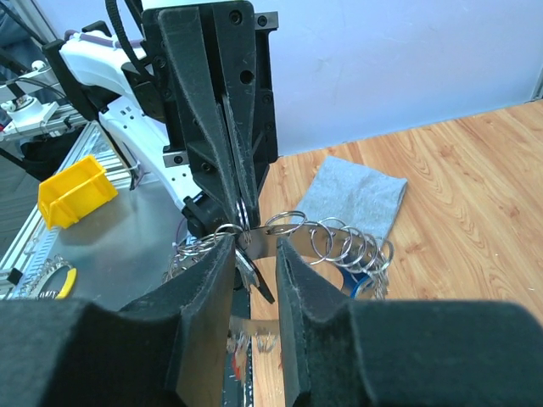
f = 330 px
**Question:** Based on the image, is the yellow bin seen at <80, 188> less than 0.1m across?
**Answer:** no

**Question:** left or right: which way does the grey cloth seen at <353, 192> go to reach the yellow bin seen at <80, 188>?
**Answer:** left

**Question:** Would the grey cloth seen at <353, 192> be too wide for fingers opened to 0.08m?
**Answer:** yes

